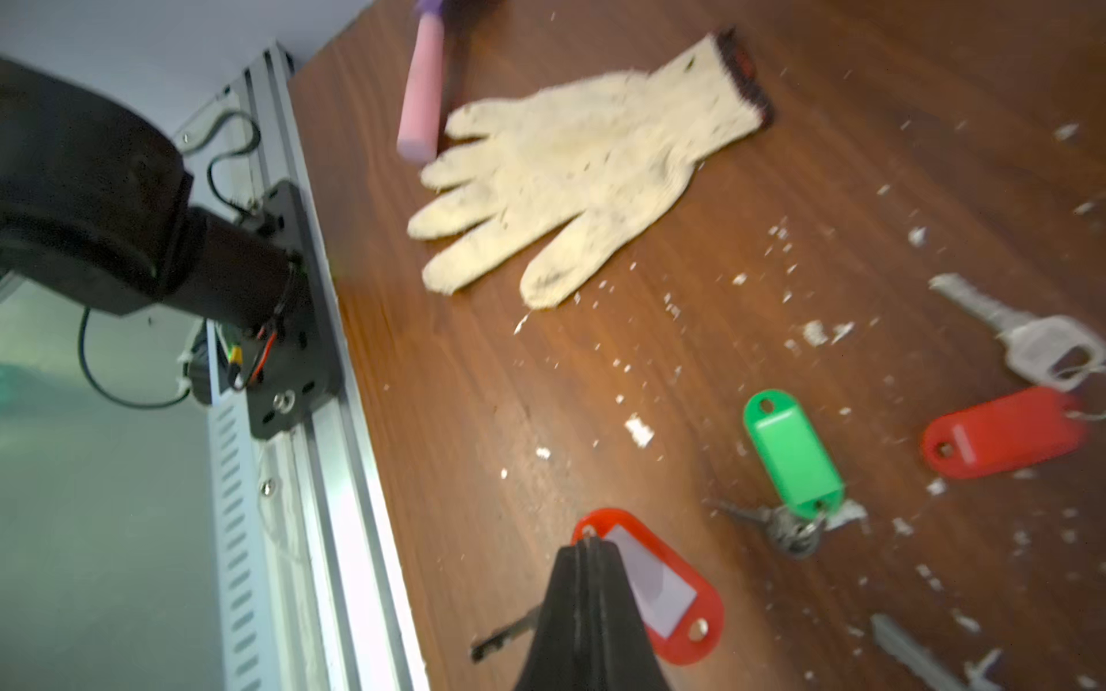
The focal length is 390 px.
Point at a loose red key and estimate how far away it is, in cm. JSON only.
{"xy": [1004, 431], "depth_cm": 13.6}
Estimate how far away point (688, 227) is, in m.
0.210
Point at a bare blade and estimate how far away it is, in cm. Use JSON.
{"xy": [909, 653], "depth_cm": 13.2}
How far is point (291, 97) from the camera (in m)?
0.406
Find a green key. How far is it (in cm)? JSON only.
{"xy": [790, 449], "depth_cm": 15.9}
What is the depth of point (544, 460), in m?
0.198
